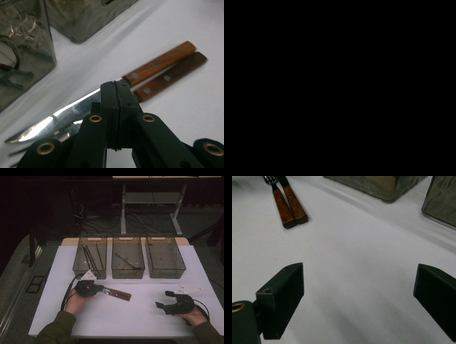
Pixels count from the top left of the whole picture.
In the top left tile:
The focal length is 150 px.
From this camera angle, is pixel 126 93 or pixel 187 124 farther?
pixel 187 124

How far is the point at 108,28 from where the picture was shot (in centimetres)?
18.7

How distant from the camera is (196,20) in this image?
224 millimetres

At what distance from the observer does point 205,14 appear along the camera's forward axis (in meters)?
0.236

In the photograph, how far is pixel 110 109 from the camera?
0.076 m

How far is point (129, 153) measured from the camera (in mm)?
119

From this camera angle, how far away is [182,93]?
0.158 meters

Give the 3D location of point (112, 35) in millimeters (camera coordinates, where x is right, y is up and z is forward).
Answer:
(0, 58, 183)

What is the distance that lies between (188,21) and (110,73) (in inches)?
5.78

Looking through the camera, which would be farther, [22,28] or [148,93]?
[148,93]

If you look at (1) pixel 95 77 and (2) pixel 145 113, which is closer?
(2) pixel 145 113

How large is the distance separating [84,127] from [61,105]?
0.243 ft

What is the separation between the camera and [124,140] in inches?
3.10

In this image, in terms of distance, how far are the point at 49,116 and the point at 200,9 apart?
0.857 feet

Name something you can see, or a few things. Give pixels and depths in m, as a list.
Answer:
- knife (66, 113): 0.126 m

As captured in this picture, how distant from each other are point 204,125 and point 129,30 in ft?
0.424

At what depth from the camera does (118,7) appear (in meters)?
0.191

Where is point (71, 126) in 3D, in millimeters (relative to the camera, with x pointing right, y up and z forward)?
(-30, -32, 112)
